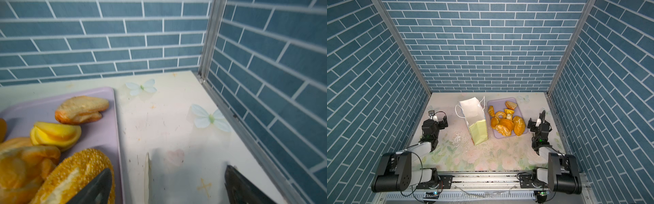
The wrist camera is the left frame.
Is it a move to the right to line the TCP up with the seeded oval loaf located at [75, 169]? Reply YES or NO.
NO
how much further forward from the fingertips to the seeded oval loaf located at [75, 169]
41 mm
